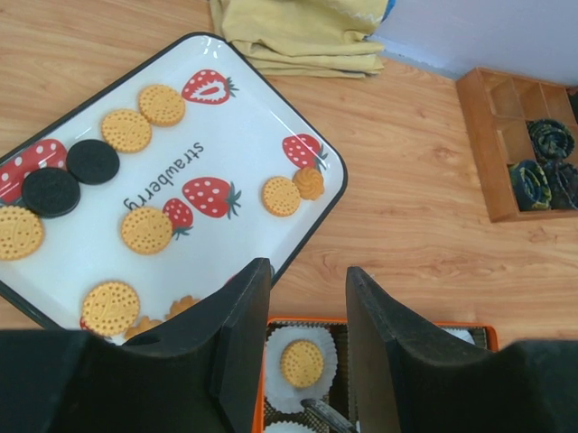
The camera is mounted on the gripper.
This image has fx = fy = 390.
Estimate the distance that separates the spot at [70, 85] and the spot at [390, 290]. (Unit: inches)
17in
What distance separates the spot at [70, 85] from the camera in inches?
16in
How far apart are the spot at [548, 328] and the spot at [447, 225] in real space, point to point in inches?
10in
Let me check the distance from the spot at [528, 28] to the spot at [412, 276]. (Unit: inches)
17in
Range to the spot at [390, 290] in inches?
20in
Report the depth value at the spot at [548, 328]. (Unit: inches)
24in
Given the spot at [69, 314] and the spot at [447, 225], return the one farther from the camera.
The spot at [447, 225]
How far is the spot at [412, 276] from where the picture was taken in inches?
21in
